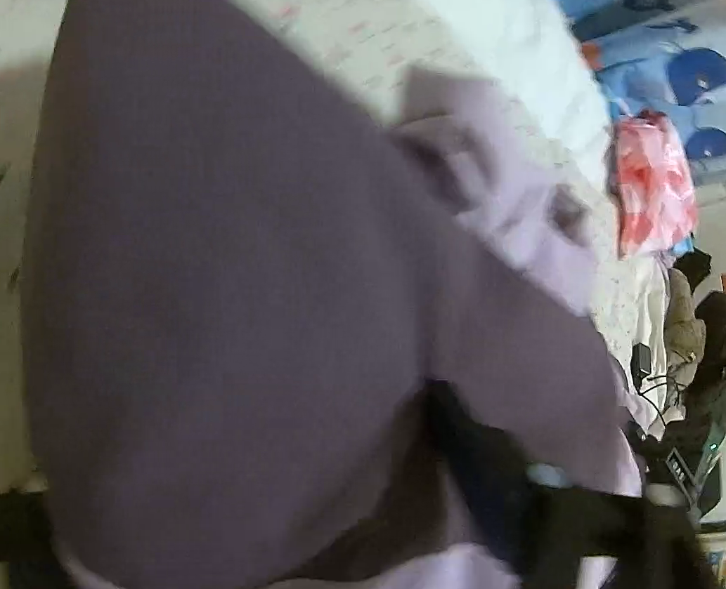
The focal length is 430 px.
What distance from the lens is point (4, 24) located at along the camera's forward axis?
0.283 ft

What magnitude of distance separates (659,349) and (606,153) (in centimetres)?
43.4

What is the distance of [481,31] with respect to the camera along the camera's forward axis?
0.40 m

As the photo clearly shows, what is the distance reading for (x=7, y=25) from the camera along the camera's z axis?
87mm

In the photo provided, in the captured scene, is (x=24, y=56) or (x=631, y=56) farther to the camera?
(x=631, y=56)

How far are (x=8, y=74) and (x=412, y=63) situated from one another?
244 millimetres

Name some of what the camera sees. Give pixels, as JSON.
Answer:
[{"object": "lilac garment", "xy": [219, 247]}]

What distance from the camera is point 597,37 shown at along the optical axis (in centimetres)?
73.0

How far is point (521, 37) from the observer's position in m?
0.47

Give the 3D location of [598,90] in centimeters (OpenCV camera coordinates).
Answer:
(45.8, -37.0, 66.3)

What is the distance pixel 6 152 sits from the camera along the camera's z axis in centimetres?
8.9

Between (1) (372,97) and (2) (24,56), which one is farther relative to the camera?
(1) (372,97)

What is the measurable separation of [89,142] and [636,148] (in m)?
0.89

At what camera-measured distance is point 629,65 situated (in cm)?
69.8

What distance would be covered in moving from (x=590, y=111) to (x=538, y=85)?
210mm

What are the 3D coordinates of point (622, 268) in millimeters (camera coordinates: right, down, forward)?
(443, -40, 641)

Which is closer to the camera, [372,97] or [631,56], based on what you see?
[372,97]

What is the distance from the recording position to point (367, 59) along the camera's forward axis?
0.745 ft
